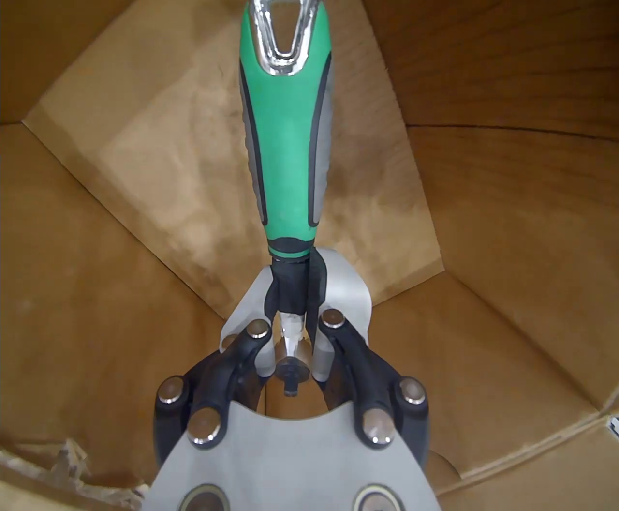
point (142, 127) z-depth = 14.8 cm.
point (168, 24) camera distance = 12.2 cm.
est. distance point (142, 127) to point (324, 269) = 15.7 cm.
depth difference (point (324, 269) farther than point (170, 416)) = 3.7 cm.
point (203, 249) depth (from camera) = 20.3 cm.
point (398, 241) camera distance = 22.7 cm.
measured distance point (100, 22) to point (398, 241) = 26.3 cm.
